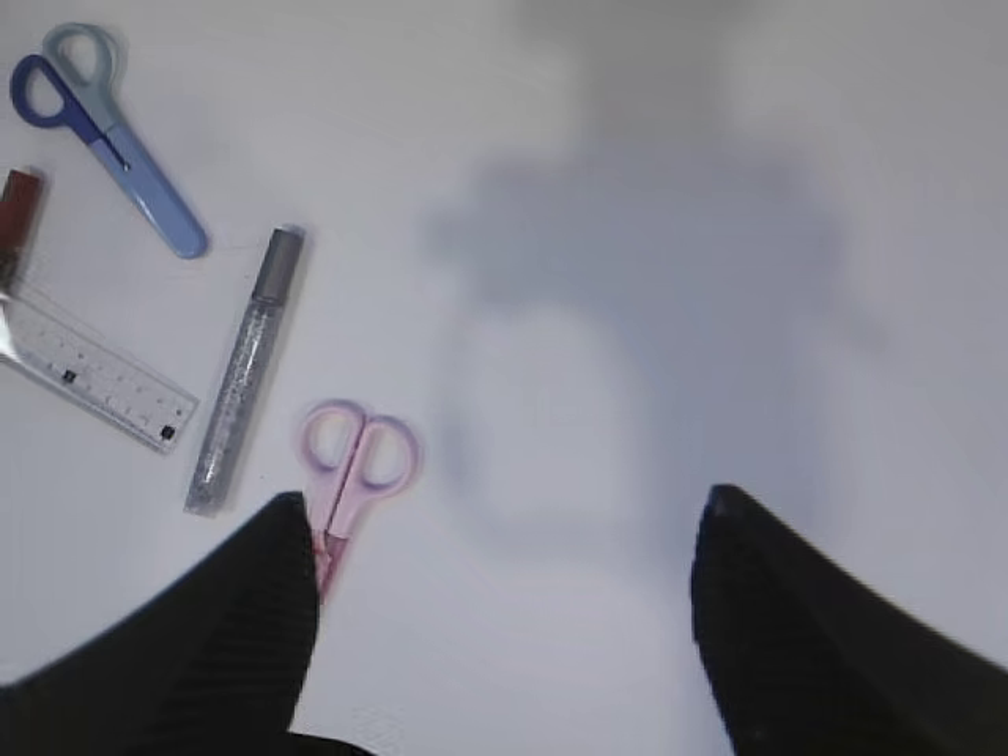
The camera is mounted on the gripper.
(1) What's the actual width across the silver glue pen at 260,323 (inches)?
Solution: 0.6 in
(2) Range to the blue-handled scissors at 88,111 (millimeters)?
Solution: 349 mm
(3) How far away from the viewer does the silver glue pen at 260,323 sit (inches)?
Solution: 13.2 in
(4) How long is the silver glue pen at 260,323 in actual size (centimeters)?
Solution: 12.9 cm
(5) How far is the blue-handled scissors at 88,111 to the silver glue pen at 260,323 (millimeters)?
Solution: 126 mm
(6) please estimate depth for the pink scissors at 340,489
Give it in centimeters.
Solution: 33.5 cm
